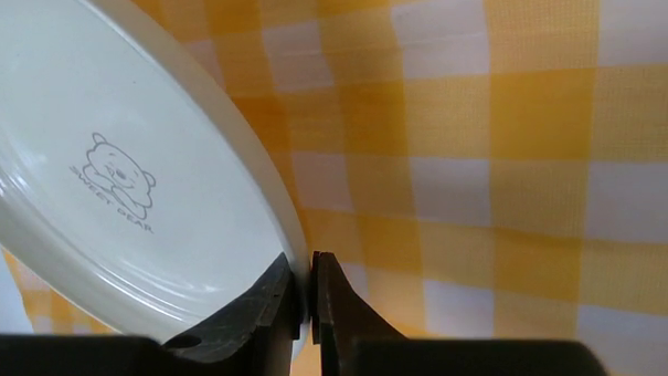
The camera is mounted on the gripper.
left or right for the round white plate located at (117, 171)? Left.
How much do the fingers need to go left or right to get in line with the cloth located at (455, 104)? Right 4.5 centimeters.
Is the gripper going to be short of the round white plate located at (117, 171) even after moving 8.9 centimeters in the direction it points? Nope.
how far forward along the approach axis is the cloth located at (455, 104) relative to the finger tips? 2.7 centimeters.
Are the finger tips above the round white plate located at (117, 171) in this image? Nope.
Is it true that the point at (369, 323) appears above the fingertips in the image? Nope.
